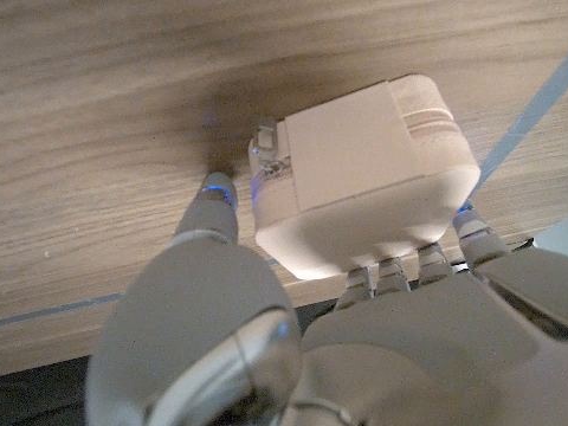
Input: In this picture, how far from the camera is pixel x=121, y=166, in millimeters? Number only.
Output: 131
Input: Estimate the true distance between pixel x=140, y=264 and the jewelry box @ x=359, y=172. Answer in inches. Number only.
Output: 7.7
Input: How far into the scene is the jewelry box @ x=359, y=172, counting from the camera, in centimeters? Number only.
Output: 10.0
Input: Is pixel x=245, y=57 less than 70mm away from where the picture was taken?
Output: nope
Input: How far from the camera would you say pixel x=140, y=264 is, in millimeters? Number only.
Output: 224
